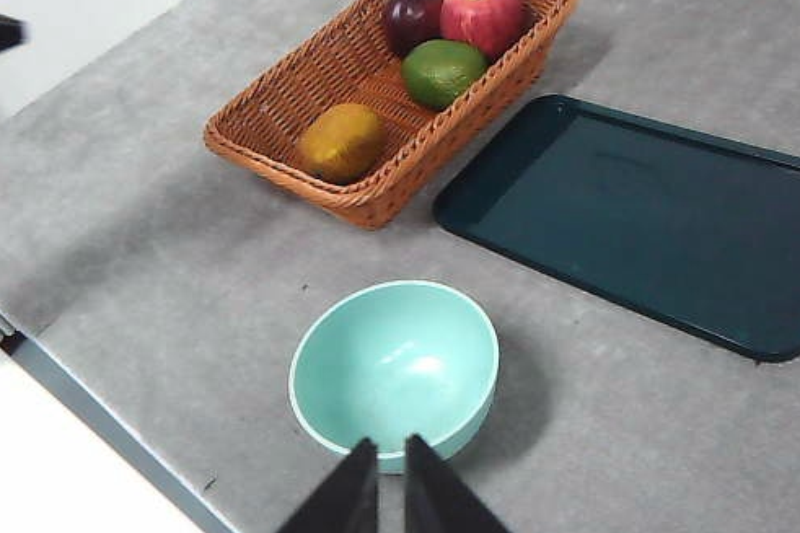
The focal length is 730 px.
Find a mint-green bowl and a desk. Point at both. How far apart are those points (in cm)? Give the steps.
Mint-green bowl: at (395, 369), depth ≈ 45.1 cm
Desk: at (147, 269), depth ≈ 59.3 cm
Offset in the image plane ≈ 20.8 cm
Depth offset = 59.3 - 45.1 = 14.2 cm
Total distance = sqrt(offset in the image plane^2 + depth offset^2) = sqrt(20.8^2 + 14.2^2) = 25.2 cm
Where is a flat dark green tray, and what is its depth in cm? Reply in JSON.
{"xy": [660, 222], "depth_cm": 49.5}
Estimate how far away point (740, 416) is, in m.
0.400
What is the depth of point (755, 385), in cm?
41.0
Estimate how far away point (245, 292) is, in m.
0.551
